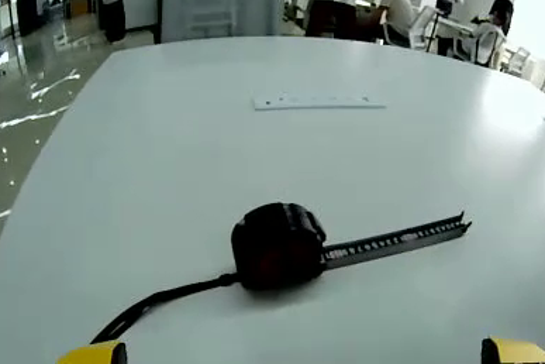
How wide does the case measure, in inches?

My estimate is 3.5 inches.

Checking: how far is the case from my camera right now, in inches?

Estimated at 10.1 inches.

What depth does the camera see the black strap at, in inches?

About 9.9 inches.

Where along the depth axis is the table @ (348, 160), counting from the camera, in inches?

It's 17.8 inches away.

How far apart are the table and the black strap @ (158, 299) in real space, point to point, in inches?

It's about 12.8 inches.

